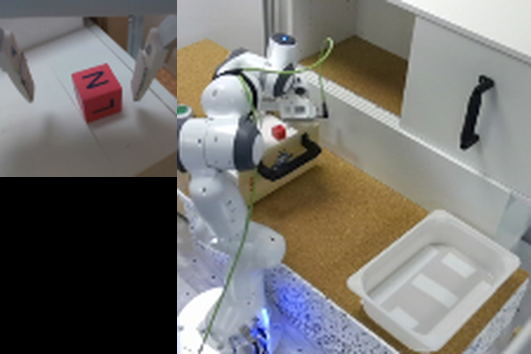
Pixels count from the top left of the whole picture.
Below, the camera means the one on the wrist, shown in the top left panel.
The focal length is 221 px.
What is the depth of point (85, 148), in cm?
18.8
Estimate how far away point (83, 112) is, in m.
0.193
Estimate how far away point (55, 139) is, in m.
0.196
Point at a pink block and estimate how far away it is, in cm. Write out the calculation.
Pixel: (100, 91)
Edge pixels: (90, 67), (106, 115)
Span in pixels = sqrt((106 - 90)^2 + (115 - 67)^2) = 51 px
True span: about 4.5 cm
Depth = focal length * true span / span in pixels = 221 * 4.5 / 51 = 19.5 cm
